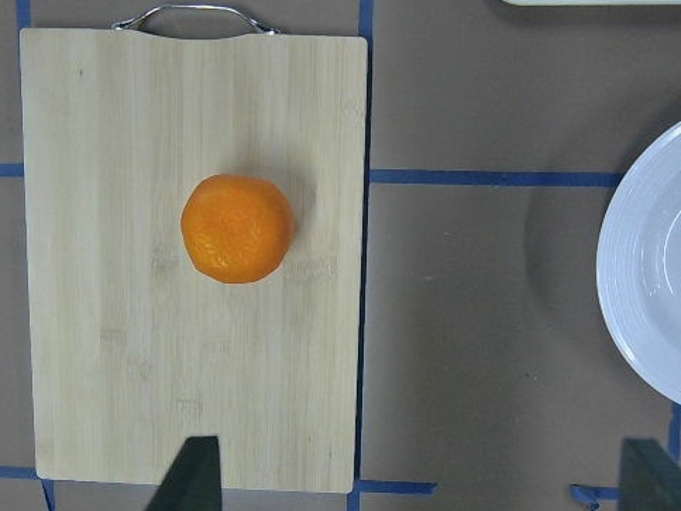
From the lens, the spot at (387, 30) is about 44.8 cm away.
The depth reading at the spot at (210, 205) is 40.2 cm.
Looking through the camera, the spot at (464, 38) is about 44.6 cm away.
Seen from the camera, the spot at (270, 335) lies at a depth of 48.3 cm.
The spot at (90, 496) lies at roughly 52.5 cm from the camera.
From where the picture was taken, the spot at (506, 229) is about 46.9 cm away.
